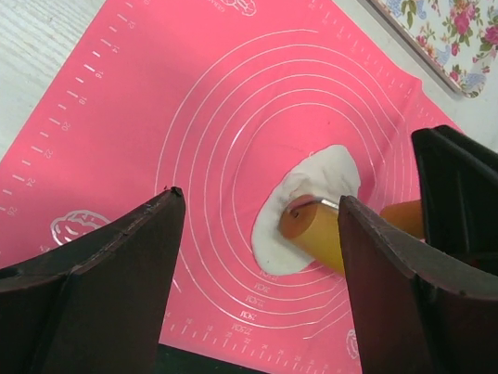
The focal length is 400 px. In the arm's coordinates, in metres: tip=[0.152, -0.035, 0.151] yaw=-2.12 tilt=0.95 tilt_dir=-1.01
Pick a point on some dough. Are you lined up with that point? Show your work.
Dough: pixel (325, 176)
Spot straight below the gripper: (152, 166)
Offset right in the picture ≈ 0.149 m
Offset up in the picture ≈ -0.014 m
Picture right, in the arm's axes = (cos(yaw), sin(yaw)) = (cos(-2.12), sin(-2.12)) = (-0.522, -0.853)
Picture up, in the arm's axes = (-sin(yaw), cos(yaw)) = (0.853, -0.522)
Move = offset right × picture right + offset up × picture up = 0.149 × (-0.522, -0.853) + (-0.014) × (0.853, -0.522) = (-0.090, -0.120) m
New position = tip + move = (0.152, -0.035) + (-0.090, -0.120) = (0.062, -0.155) m
Length of the move = √((-0.090)² + (-0.120)²) = 0.150 m
Lined up (within 0.02 m)? 0.150 ≥ 0.02, so no
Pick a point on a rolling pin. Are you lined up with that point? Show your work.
Rolling pin: pixel (309, 216)
Spot straight below the gripper: (152, 166)
Offset right in the picture ≈ 0.113 m
Offset up in the picture ≈ -0.041 m
Picture right, in the arm's axes = (cos(yaw), sin(yaw)) = (cos(-2.12), sin(-2.12)) = (-0.522, -0.853)
Picture up, in the arm's axes = (-sin(yaw), cos(yaw)) = (0.853, -0.522)
Move = offset right × picture right + offset up × picture up = 0.113 × (-0.522, -0.853) + (-0.041) × (0.853, -0.522) = (-0.094, -0.075) m
New position = tip + move = (0.152, -0.035) + (-0.094, -0.075) = (0.058, -0.110) m
Length of the move = √((-0.094)² + (-0.075)²) = 0.120 m
Lined up (within 0.02 m)? 0.120 ≥ 0.02, so no
